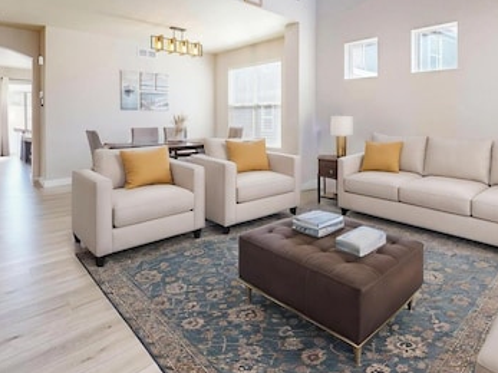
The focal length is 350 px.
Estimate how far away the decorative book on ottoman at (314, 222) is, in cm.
214.6
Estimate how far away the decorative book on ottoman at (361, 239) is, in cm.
188.0
